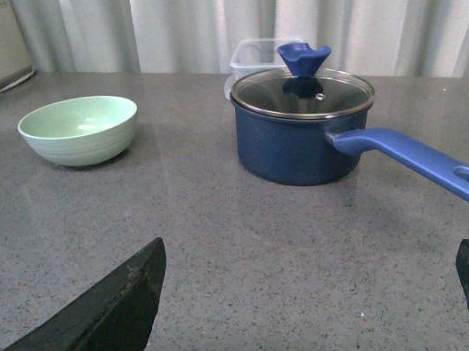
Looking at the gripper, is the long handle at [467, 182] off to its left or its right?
right
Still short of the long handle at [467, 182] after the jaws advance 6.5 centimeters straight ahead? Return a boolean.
true
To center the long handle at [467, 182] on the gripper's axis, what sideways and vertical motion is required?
12.0 centimeters to the right; 5.6 centimeters down
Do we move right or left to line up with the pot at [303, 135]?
right
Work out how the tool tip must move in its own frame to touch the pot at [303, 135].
2.0 centimeters to the right; 8.1 centimeters down; 25.3 centimeters forward
